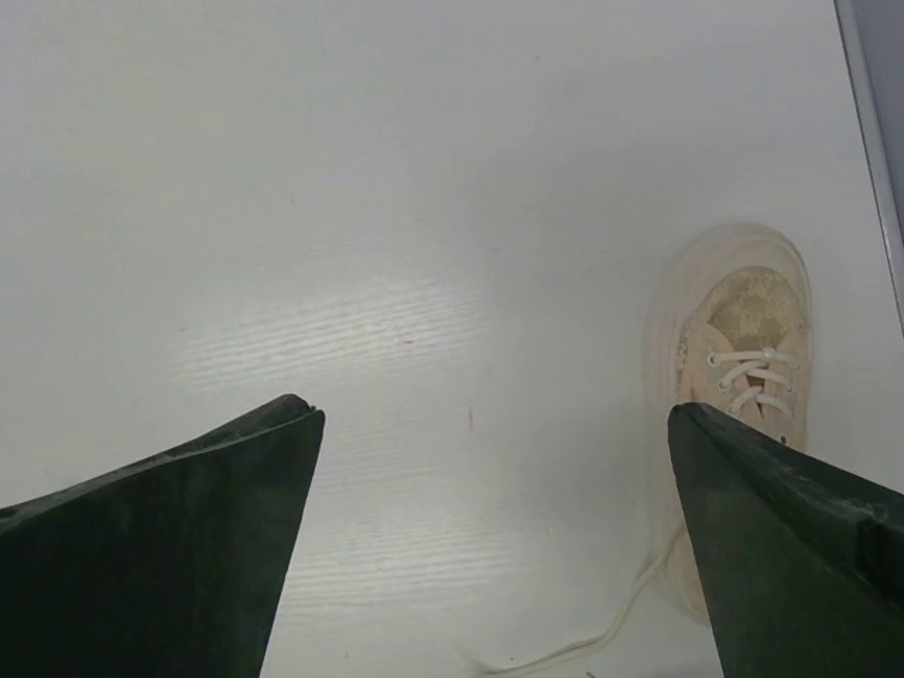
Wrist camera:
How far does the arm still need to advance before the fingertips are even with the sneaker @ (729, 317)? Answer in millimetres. 164
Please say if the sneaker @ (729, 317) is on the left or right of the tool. right
